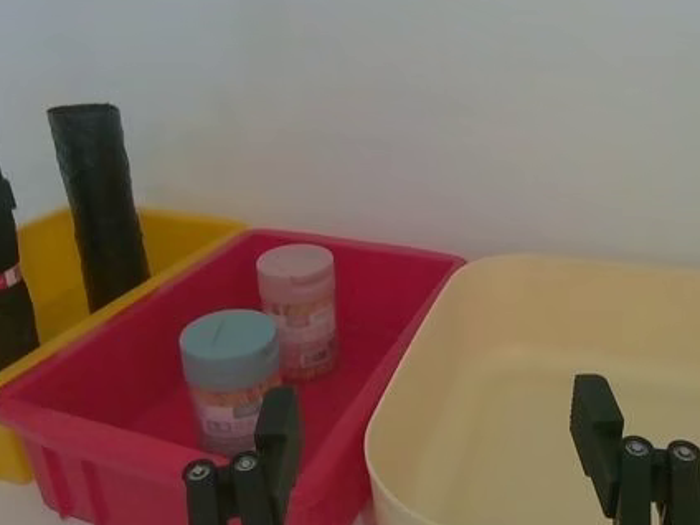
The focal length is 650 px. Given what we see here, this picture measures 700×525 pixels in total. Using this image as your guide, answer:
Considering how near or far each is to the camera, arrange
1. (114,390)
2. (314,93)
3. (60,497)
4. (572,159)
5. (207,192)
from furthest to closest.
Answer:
(207,192) > (314,93) > (572,159) > (114,390) > (60,497)

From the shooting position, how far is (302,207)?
55.6 cm

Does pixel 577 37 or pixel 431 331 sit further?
pixel 577 37

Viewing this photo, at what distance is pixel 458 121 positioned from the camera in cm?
46.8

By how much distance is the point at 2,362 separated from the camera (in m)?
0.410

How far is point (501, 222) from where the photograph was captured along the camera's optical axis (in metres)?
0.486

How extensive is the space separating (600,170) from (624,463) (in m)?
0.334

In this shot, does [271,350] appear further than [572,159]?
No

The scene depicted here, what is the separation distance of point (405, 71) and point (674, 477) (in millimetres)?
385

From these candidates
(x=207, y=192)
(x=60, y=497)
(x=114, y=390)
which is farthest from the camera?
(x=207, y=192)

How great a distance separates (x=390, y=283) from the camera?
1.513ft

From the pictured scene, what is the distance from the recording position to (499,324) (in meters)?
0.445

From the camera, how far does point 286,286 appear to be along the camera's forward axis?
404 millimetres

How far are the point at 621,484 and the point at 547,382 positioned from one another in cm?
29.5

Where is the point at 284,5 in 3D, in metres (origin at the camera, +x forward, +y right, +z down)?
(0.491, -0.048, -0.192)

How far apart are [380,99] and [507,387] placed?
23.0 cm

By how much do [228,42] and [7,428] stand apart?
32.6cm

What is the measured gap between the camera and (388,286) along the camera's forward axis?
1.519 ft

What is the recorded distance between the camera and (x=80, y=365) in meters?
0.362

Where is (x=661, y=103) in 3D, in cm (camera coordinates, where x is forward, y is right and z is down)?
(39.6, 19.9, -10.2)

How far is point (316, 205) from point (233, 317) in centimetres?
21.3

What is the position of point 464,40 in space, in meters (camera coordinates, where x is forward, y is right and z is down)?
(0.440, 0.079, -0.153)
